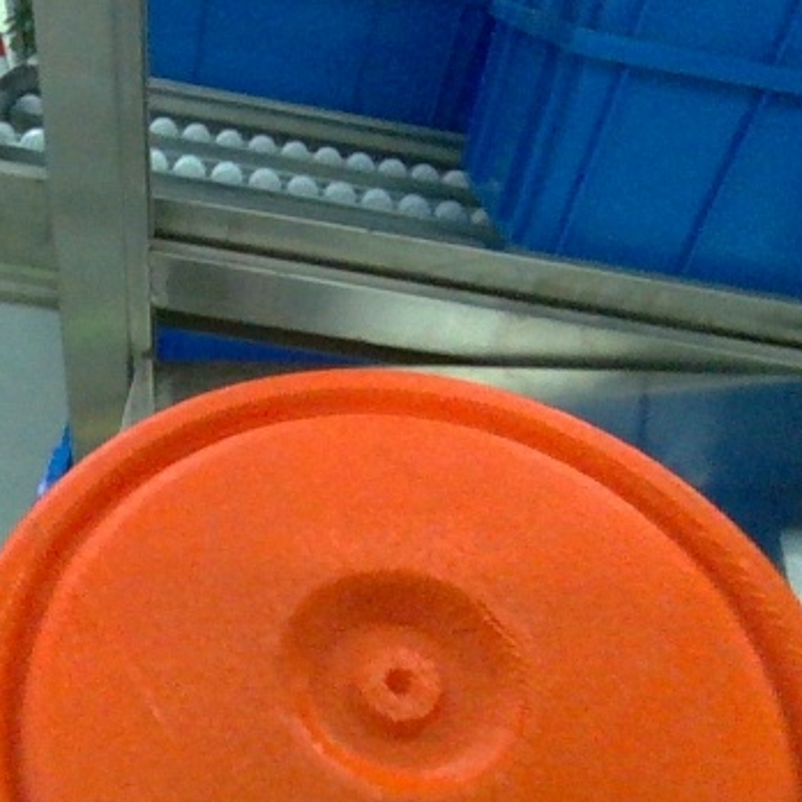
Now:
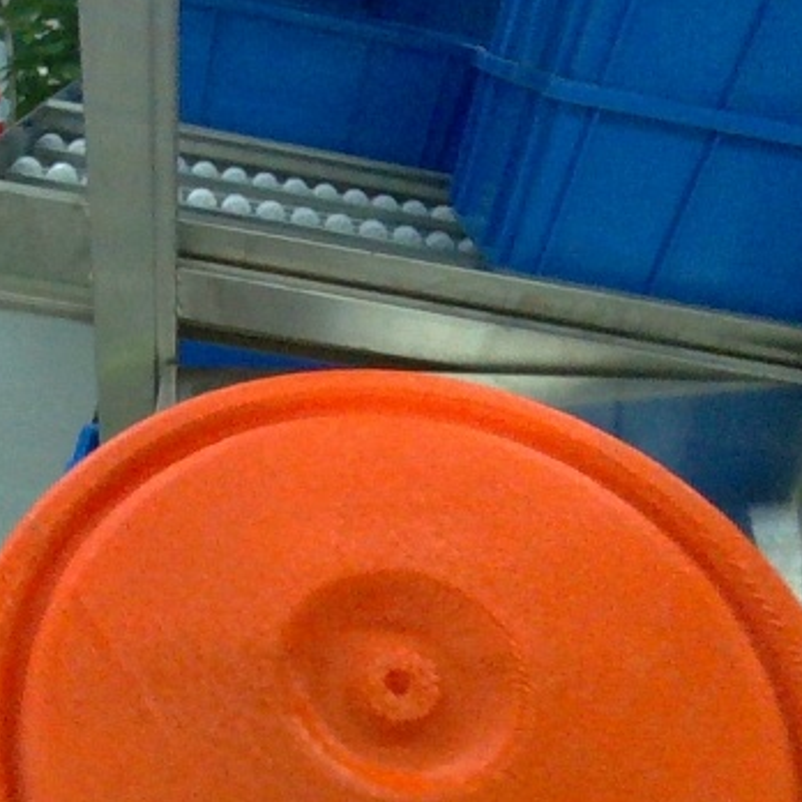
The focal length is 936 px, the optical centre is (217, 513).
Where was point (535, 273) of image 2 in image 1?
[553, 250]
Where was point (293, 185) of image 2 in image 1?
[293, 149]
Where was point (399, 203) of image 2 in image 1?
[408, 169]
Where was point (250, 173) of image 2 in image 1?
[246, 137]
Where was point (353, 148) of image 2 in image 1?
[360, 106]
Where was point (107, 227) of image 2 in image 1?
[70, 206]
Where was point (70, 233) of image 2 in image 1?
[33, 212]
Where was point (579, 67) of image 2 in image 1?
[608, 17]
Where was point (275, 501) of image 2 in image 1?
moved
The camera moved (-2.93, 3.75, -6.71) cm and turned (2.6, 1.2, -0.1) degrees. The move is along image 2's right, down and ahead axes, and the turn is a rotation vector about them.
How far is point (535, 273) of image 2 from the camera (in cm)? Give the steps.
Same point in image 1: (553, 250)
Lens distortion: small
Without the rotation = (553, 250) rotated by (-2.6, -1.2, 0.1) degrees = (528, 298)
Parallax in y = 298 − 273 = 25 px
Pixels from centre = 298 − 513 = -215 px
Depth = (focal length × move down − pixels from centre × move ahead) / parallax = (936 × 3.75 − (-215) × (-6.71)) / 25 = (3510 − 1442.65) / 25 = 2067.35 / 25 = 82.7 cm
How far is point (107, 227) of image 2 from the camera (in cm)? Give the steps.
Same point in image 1: (70, 206)
Lens distortion: small
Without the rotation = (70, 206) rotated by (-2.6, -1.2, 0.1) degrees = (52, 251)
Parallax in x = 52 − 107 = -55 px
Pixels from centre = 52 − 217 = -165 px
Depth = (focal length × move right − pixels from centre × move ahead) / parallax = (936 × (-2.93) − (-165) × (-6.71)) / (-55) = (-2742.48 − 1107.15) / (-55) = -3849.63 / (-55) = 70.0 cm
